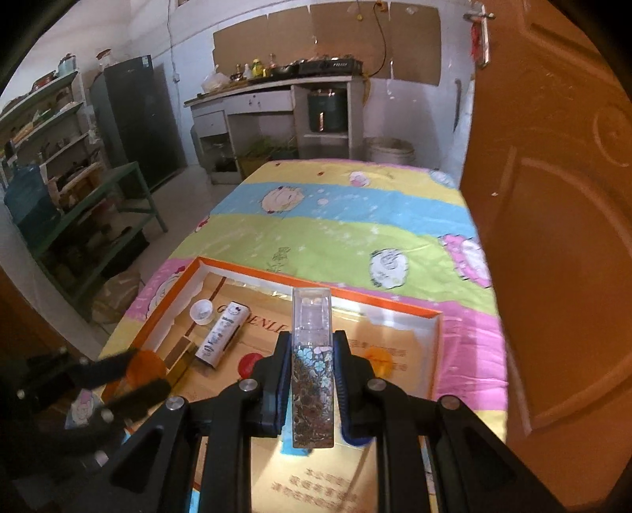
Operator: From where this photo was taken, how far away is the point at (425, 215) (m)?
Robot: 0.38 m.
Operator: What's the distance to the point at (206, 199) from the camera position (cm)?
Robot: 166 cm.
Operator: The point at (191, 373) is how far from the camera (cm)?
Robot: 22 cm.
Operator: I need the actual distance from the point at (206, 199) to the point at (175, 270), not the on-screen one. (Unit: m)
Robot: 1.56 m.
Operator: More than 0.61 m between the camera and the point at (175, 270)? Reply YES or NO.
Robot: NO.
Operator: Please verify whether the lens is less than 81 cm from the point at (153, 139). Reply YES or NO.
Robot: NO.
